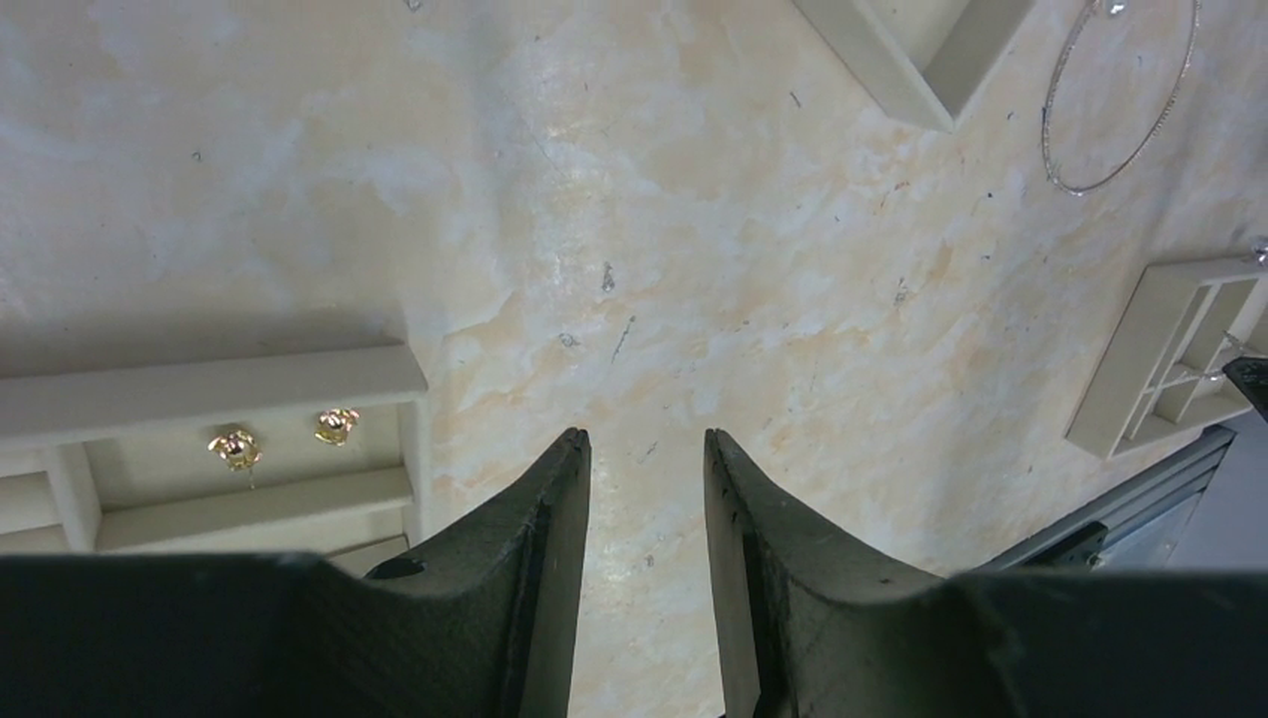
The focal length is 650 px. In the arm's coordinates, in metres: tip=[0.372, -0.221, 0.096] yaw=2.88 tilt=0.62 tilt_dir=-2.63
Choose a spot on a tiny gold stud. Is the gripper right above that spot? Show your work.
Tiny gold stud: pixel (332, 434)
Where the gripper would land: (532, 321)
Offset right in the picture ≈ -0.066 m
Offset up in the picture ≈ -0.022 m
Picture right, in the arm's axes = (cos(yaw), sin(yaw)) = (cos(2.88), sin(2.88)) = (-0.966, 0.259)
Picture up, in the arm's axes = (-sin(yaw), cos(yaw)) = (-0.259, -0.966)
Move = offset right × picture right + offset up × picture up = -0.066 × (-0.966, 0.259) + (-0.022) × (-0.259, -0.966) = (0.069, 0.004) m
Target = tip + move = (0.372, -0.221) + (0.069, 0.004) = (0.441, -0.217) m
Length of the move = √(0.069² + 0.004²) = 0.069 m
Lined up (within 0.02 m)? 0.069 ≥ 0.02, so no
